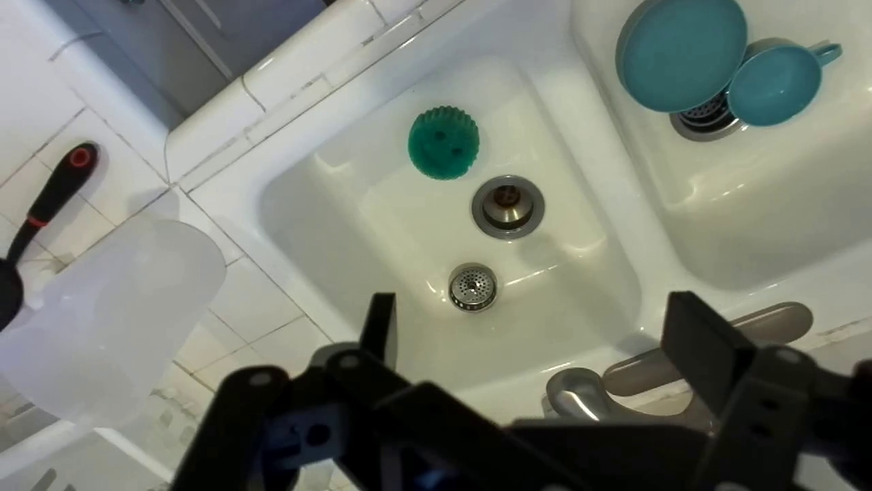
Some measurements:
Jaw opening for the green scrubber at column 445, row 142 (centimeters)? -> The span of the green scrubber at column 445, row 142 from edge to edge is 10.0 cm.
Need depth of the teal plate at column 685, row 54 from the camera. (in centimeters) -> The photo places the teal plate at column 685, row 54 at a depth of 61.0 cm.
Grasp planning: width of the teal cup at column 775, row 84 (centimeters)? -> The real-world width of the teal cup at column 775, row 84 is close to 9.8 cm.
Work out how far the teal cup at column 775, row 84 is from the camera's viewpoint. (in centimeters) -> The teal cup at column 775, row 84 sits 61.9 cm from the camera.
